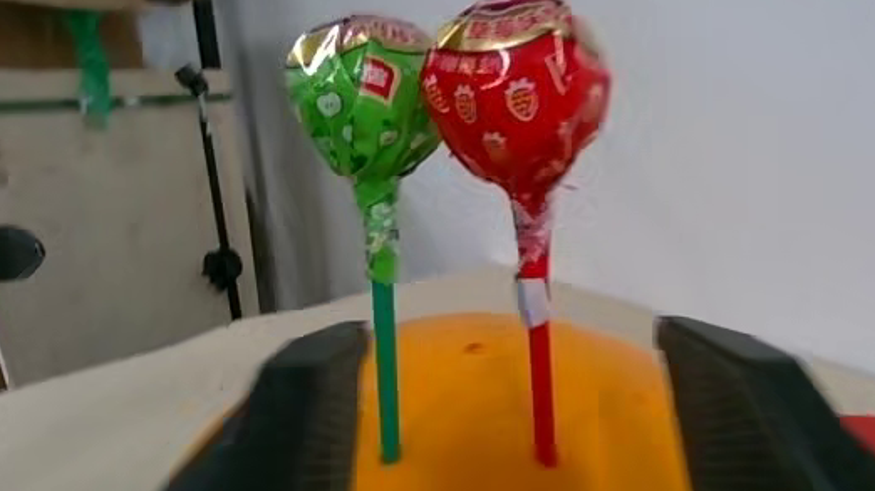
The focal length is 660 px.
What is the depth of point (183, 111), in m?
0.94
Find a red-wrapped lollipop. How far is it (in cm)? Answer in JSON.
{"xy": [517, 81], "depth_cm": 9.7}
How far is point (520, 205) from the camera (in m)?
0.11
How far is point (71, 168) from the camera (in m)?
0.89
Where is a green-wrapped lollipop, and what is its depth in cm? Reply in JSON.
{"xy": [364, 99], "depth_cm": 10.4}
